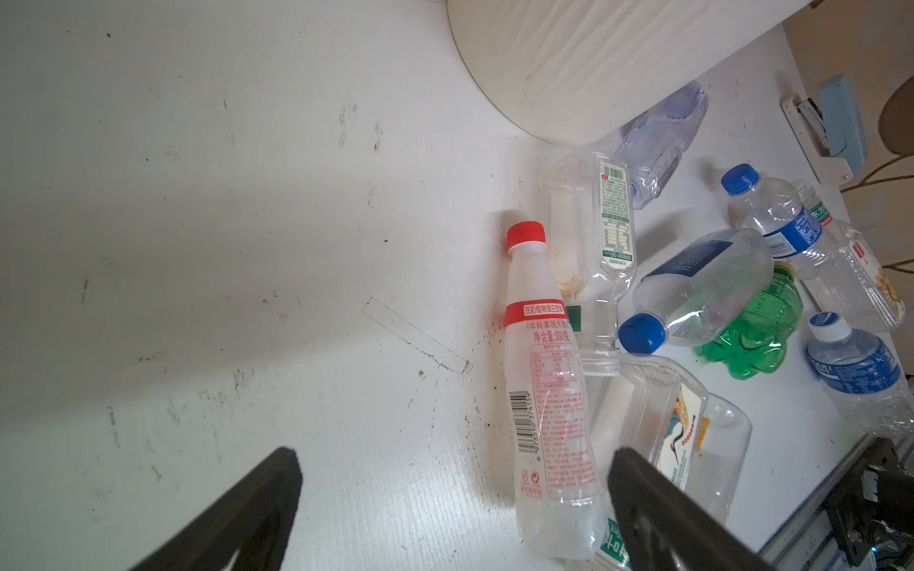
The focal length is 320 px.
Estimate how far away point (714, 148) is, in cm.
41.4
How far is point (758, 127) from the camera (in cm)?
47.0
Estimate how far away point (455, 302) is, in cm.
24.1
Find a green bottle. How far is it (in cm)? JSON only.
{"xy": [750, 346], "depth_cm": 29.9}
